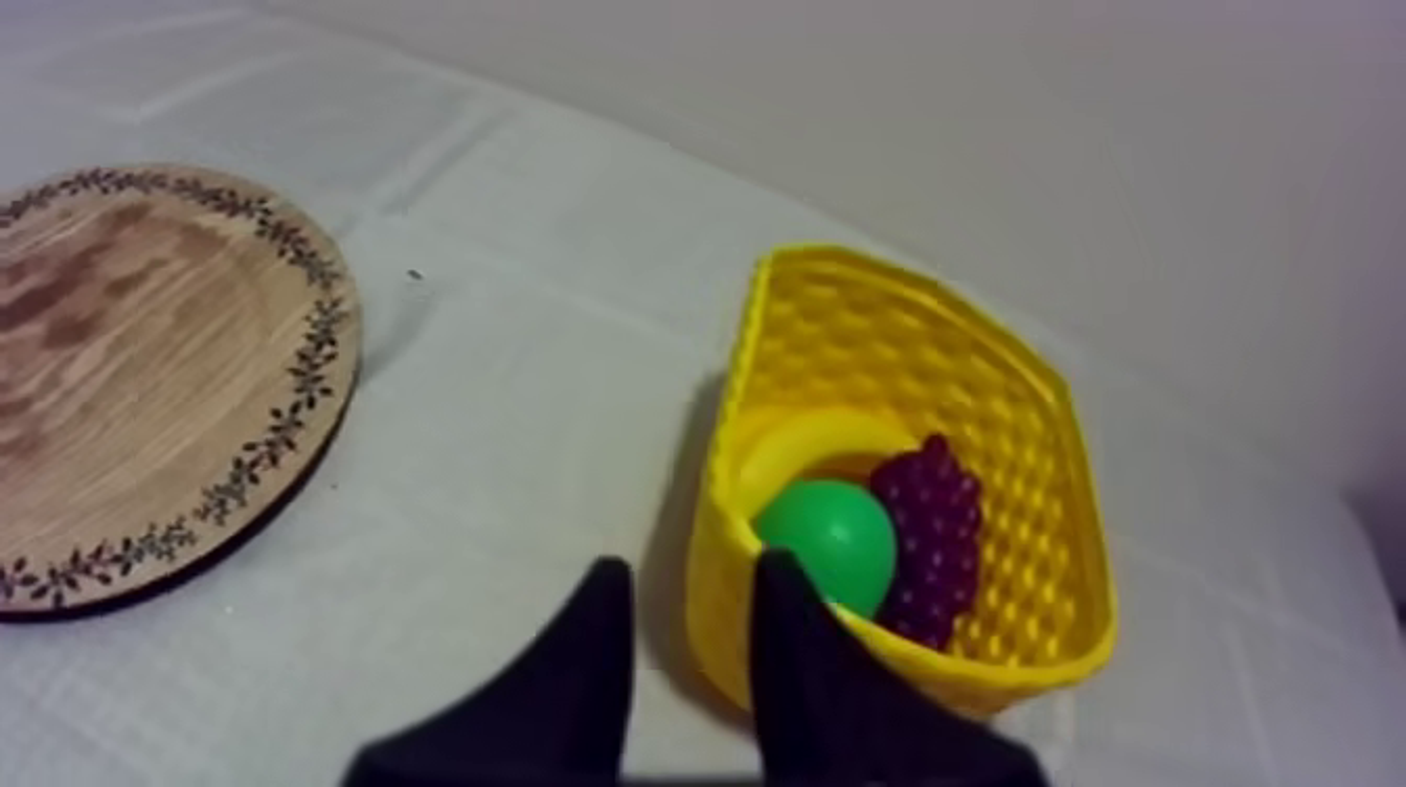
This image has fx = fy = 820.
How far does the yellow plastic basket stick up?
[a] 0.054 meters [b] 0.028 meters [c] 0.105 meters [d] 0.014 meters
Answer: [c]
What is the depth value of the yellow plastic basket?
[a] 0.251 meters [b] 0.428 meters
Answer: [b]
